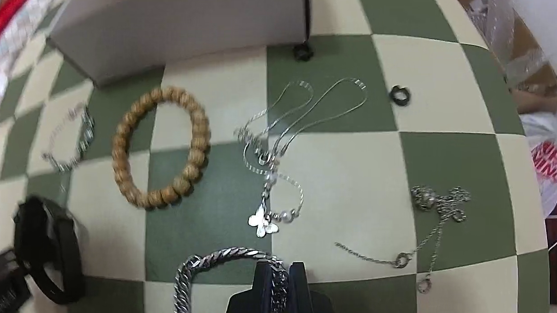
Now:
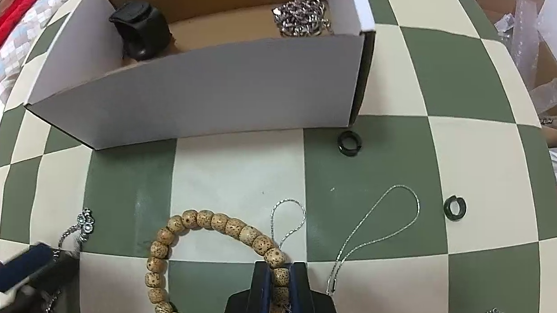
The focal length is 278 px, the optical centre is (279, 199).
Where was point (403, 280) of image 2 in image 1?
[357, 152]
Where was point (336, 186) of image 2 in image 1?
[292, 81]
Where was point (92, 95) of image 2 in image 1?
[103, 23]
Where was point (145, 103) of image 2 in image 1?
[143, 28]
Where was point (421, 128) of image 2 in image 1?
[366, 42]
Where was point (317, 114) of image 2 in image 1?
[274, 30]
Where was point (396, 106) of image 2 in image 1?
[344, 28]
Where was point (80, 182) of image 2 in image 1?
[81, 111]
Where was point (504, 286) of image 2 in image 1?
[464, 168]
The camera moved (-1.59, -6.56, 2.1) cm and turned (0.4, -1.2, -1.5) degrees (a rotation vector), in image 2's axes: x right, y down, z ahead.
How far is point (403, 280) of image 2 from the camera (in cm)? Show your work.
In image 1: (357, 152)
Lens distortion: too large to triangulate
Estimated depth ≈ 12.7 cm
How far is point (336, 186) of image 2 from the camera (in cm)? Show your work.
In image 1: (292, 81)
Lens distortion: too large to triangulate
Estimated depth ≈ 14.2 cm
